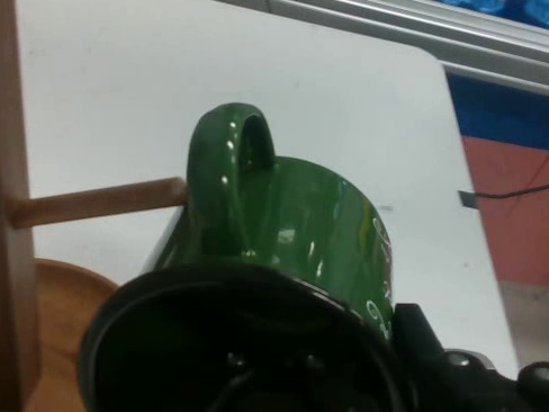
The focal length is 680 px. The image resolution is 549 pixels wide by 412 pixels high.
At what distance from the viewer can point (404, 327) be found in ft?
0.54

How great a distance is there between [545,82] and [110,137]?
659mm

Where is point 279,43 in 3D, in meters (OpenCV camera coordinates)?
(0.005, -0.153, 0.643)

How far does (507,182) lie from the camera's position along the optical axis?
3.873 feet

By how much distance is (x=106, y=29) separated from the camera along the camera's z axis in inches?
23.32

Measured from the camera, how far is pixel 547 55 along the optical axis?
35.36 inches

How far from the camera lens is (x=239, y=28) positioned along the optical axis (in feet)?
2.12

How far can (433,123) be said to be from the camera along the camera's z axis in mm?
608

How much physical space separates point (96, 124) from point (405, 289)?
0.25 meters

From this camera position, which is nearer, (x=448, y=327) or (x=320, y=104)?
(x=448, y=327)

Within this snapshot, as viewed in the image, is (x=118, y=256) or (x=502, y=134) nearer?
(x=118, y=256)

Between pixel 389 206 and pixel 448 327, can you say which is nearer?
pixel 448 327

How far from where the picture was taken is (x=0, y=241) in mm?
231

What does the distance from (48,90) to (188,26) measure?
0.16 m

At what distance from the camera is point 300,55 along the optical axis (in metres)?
0.64

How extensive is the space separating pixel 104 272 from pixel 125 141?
4.87 inches

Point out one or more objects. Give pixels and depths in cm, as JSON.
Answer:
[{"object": "low peg", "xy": [96, 204], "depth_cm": 23.2}, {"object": "green mug", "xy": [299, 225], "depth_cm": 15.6}]

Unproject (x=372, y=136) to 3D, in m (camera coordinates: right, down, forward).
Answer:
(0.083, -0.058, 0.574)
